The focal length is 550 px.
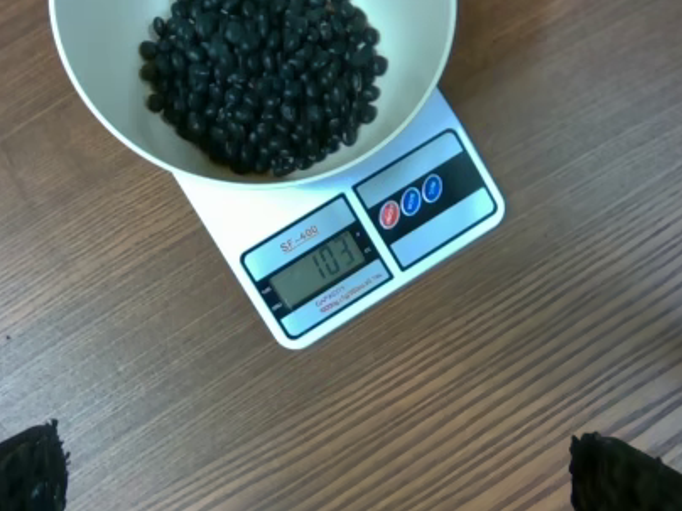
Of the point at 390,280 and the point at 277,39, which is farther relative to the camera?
the point at 390,280

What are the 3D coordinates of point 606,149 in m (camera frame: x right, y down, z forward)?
(0.166, -0.067, 0.346)

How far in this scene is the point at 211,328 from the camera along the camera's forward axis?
31.4cm

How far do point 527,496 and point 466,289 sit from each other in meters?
0.128

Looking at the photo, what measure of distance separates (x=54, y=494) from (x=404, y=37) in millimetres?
254

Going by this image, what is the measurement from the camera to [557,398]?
32.9cm

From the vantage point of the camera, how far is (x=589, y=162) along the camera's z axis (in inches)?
13.53

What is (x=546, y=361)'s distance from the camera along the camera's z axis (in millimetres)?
330

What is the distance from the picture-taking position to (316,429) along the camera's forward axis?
314mm

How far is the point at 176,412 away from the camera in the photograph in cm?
30.8

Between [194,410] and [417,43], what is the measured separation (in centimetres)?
23.0

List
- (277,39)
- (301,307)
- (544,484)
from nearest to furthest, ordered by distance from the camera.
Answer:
(277,39), (301,307), (544,484)

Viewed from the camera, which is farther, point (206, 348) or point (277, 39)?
point (206, 348)

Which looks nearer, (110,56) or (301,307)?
(110,56)

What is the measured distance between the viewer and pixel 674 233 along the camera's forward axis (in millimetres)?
345

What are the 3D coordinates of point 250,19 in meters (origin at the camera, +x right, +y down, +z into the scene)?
(-0.046, -0.120, 0.279)

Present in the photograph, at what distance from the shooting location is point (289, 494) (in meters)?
0.310

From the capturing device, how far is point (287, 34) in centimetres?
27.6

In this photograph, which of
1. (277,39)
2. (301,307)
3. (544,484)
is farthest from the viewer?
(544,484)

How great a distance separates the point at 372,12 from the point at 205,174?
5.30 inches

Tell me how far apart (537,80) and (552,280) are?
12.6 cm

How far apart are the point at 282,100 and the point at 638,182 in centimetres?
22.9

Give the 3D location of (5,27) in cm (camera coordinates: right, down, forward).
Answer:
(-19.8, -13.5, 32.0)
